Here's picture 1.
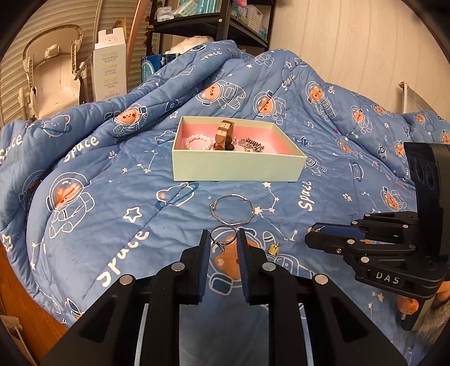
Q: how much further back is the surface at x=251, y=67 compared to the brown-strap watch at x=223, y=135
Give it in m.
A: about 0.073 metres
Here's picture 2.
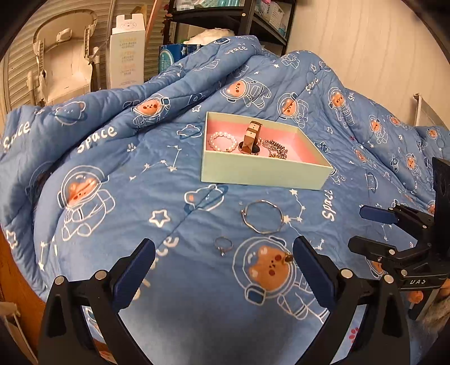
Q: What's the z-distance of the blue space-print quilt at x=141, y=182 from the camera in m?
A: about 0.199 metres
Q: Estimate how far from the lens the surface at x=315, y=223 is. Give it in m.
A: about 0.206 metres
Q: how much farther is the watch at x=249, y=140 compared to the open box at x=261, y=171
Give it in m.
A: about 0.040 metres
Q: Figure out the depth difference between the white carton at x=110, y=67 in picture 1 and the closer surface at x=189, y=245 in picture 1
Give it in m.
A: about 0.193 metres
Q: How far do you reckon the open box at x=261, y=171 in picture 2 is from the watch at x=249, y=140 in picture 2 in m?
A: about 0.067 metres
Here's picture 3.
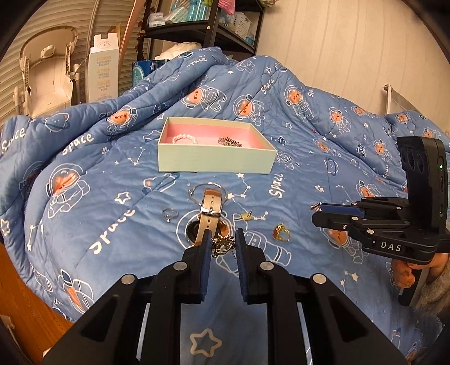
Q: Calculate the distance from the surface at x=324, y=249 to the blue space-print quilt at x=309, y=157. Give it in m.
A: about 0.289 metres
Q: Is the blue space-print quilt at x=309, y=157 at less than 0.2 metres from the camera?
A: no
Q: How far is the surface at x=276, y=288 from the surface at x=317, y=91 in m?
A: about 0.726 metres
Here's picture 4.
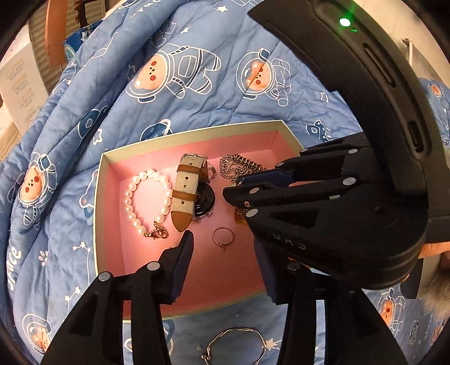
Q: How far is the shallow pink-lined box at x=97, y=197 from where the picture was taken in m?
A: about 0.114 metres
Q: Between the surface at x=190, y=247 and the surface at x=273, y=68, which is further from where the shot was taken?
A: the surface at x=273, y=68
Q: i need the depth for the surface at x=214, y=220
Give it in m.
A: about 0.161 metres
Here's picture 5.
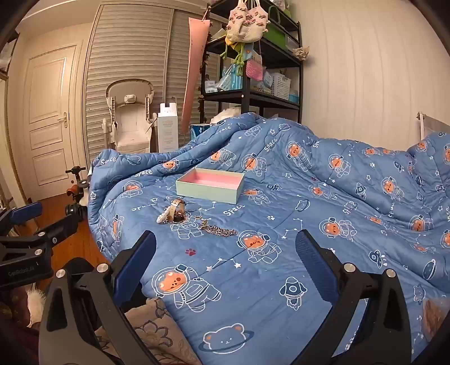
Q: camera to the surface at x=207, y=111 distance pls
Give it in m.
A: about 2.060 metres
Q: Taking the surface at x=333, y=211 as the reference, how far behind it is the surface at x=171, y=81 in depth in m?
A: about 1.179 metres
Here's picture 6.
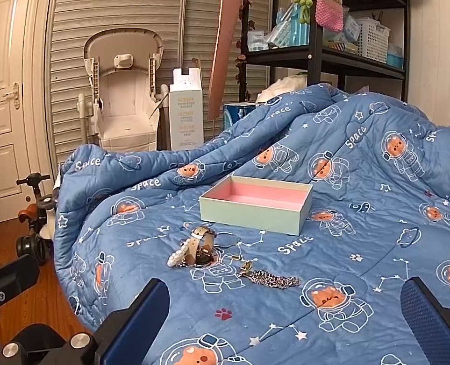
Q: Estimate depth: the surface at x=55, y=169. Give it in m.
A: about 1.572 metres
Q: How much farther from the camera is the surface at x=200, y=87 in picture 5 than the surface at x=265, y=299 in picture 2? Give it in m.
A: 1.122 metres
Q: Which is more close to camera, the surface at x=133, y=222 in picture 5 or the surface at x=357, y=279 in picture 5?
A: the surface at x=357, y=279 in picture 5
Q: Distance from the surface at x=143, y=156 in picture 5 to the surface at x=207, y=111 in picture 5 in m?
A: about 1.642 metres
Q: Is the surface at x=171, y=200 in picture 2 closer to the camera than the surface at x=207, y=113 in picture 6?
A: yes
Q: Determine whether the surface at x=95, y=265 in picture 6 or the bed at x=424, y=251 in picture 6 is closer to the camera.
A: the bed at x=424, y=251 in picture 6
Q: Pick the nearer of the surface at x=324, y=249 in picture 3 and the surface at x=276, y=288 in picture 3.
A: the surface at x=276, y=288 in picture 3
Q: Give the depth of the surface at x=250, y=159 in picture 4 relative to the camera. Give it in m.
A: about 0.204 metres
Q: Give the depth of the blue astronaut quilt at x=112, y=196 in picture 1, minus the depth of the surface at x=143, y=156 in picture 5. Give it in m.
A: -0.444 metres
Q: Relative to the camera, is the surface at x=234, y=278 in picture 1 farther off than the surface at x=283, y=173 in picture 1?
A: no
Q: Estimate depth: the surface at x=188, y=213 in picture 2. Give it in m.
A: about 0.186 metres
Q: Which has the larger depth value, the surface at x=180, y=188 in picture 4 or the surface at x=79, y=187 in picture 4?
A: the surface at x=79, y=187 in picture 4
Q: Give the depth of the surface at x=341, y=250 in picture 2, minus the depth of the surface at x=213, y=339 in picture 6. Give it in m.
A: -0.095 metres
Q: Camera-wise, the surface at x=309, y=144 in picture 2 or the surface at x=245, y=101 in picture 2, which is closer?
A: the surface at x=309, y=144 in picture 2
